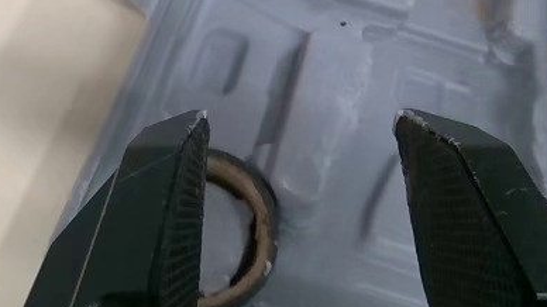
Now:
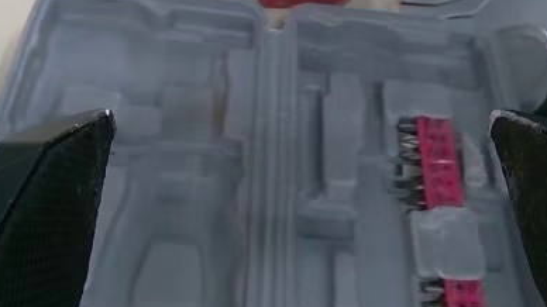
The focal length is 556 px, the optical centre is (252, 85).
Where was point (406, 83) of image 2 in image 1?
out of view
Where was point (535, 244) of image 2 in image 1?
on the gripper
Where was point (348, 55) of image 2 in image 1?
out of view
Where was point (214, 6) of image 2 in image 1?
out of view
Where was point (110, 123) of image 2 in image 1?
on the gripper
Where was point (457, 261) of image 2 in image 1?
out of view
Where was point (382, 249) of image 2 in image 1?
out of view
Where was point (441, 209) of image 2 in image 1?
out of view
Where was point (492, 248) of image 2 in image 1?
out of view
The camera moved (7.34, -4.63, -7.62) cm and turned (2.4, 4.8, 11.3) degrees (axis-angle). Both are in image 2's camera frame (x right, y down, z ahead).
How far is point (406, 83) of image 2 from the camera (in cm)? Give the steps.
In image 1: out of view, so can't triangulate
Estimated depth: about 27.9 cm
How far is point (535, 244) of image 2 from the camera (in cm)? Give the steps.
In image 1: it moves with the camera, so can't triangulate
Estimated depth: about 8.7 cm
